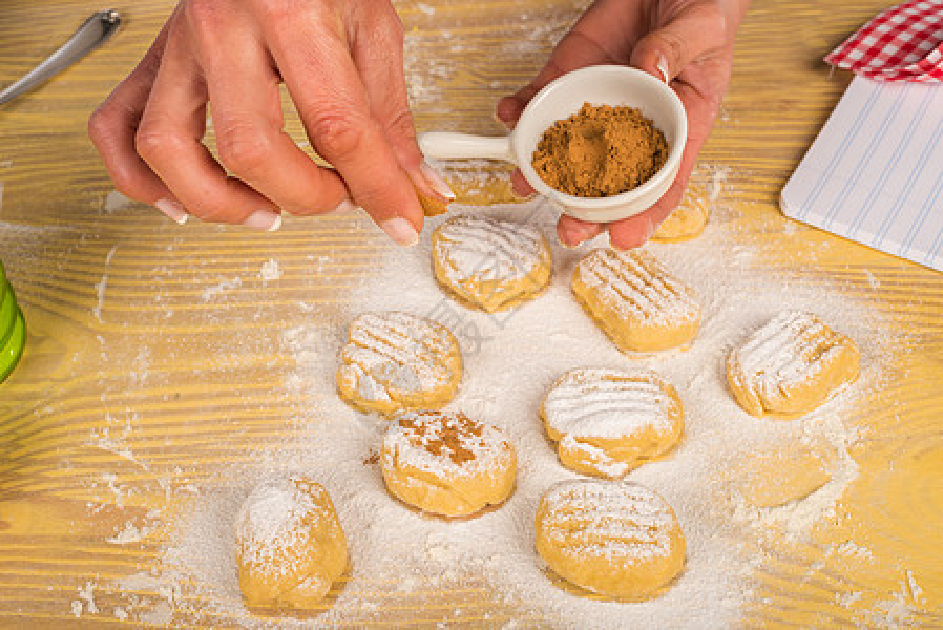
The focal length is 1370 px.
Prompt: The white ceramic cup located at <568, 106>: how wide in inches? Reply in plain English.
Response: 2.3 inches, roughly.

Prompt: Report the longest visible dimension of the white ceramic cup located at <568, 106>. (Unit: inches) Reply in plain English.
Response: It comes to about 4.0 inches.

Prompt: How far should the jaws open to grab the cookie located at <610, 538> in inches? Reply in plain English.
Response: Best guess: 2.2 inches.

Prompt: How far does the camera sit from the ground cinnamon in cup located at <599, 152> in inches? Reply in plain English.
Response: Maybe 20.5 inches.

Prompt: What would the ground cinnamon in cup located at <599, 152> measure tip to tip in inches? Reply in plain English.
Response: Probably 2.0 inches.

